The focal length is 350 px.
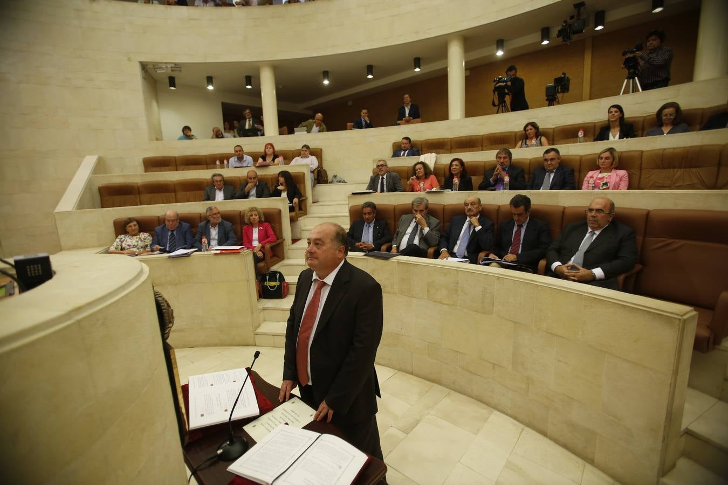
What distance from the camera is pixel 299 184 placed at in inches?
235

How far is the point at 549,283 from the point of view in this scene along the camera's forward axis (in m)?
2.08

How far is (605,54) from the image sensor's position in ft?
26.1

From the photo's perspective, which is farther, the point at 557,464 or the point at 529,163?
the point at 529,163

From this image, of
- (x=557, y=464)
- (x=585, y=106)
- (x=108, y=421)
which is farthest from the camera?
(x=585, y=106)

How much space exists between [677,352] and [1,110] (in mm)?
10360

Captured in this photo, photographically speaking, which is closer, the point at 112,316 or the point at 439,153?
the point at 112,316

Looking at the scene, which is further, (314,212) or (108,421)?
(314,212)

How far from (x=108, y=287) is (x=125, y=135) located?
8992mm

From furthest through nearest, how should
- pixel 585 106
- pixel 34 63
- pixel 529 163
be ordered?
pixel 34 63 → pixel 585 106 → pixel 529 163

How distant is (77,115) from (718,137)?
10411mm

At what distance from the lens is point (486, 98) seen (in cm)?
988

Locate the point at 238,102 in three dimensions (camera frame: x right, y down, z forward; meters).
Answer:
(-4.11, -4.58, 11.40)

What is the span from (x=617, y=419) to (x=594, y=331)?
18.3 inches

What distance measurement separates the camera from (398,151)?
22.2 feet

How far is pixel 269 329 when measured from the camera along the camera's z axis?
3.66 m

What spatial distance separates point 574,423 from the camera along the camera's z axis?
6.66ft

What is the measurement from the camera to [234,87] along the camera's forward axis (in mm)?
10719

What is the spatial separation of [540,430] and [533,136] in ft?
14.2

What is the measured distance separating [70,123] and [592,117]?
10111 millimetres

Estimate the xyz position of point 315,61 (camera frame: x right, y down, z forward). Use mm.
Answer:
(-1234, -4640, 8938)

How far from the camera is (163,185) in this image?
586 centimetres

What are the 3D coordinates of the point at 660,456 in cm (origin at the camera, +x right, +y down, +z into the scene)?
(143, 103, 168)
